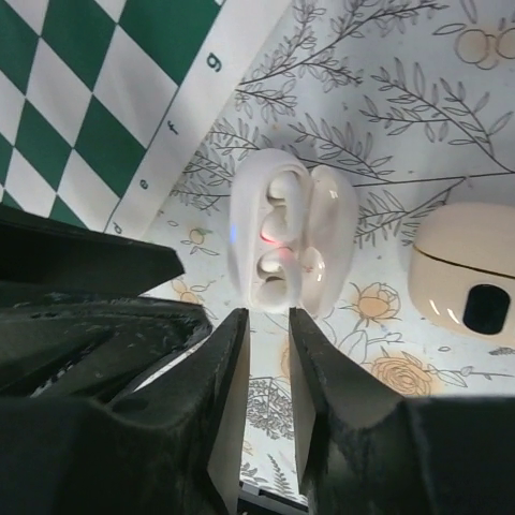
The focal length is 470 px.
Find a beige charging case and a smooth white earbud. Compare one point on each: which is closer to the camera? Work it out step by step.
Beige charging case: pixel (508, 263), depth ≈ 13.4 cm
Smooth white earbud: pixel (283, 222), depth ≈ 16.5 cm
Comparison: 13.4 < 16.5
Answer: beige charging case
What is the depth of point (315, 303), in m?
0.18
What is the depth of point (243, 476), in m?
0.30
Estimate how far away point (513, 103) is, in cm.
13.5
